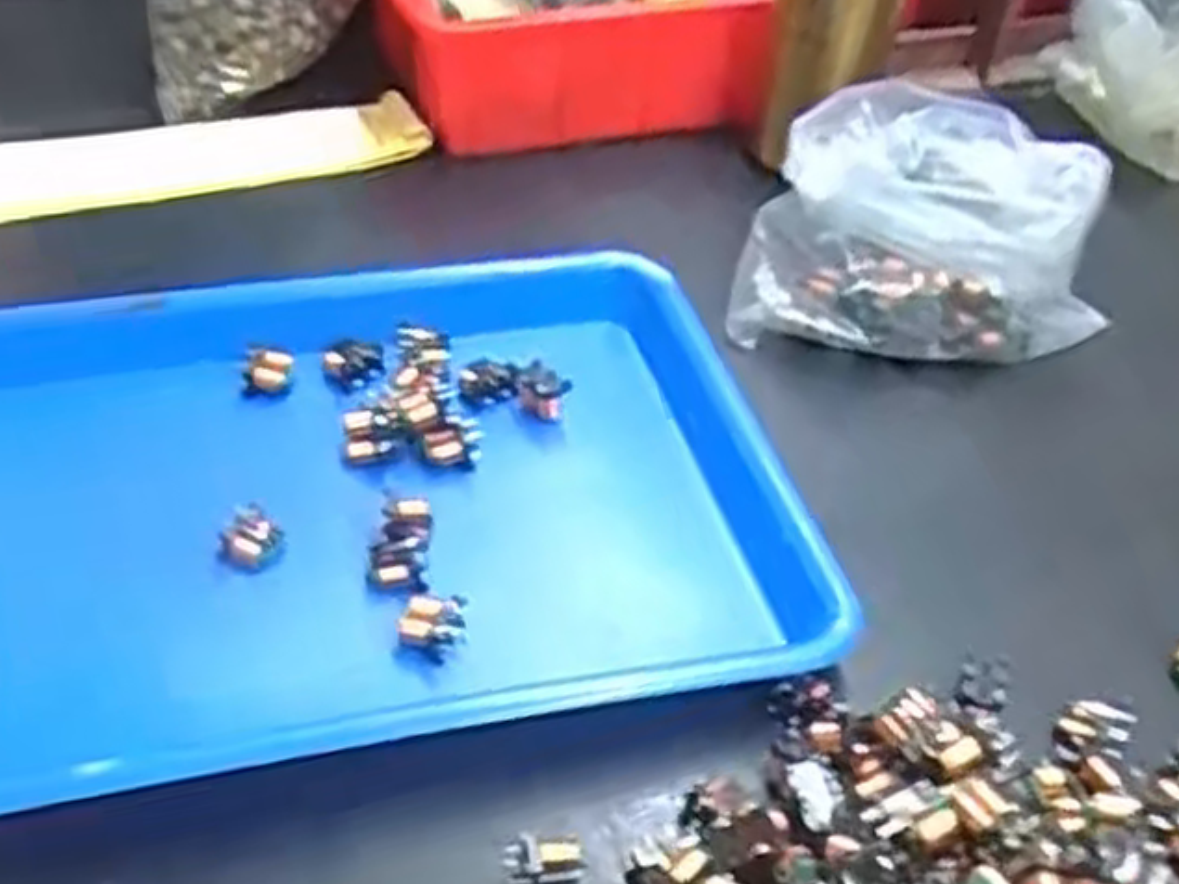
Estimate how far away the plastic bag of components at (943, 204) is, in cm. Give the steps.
Edge pixels: (726, 318), (1104, 318)
Actual size ≈ 17.4 cm
Apparent size = 1104 − 726 = 378 px
Focal length ≈ 1320 px
Depth = focal length × actual size / apparent size = 1320 × 17.4 / 378 = 60.8 cm
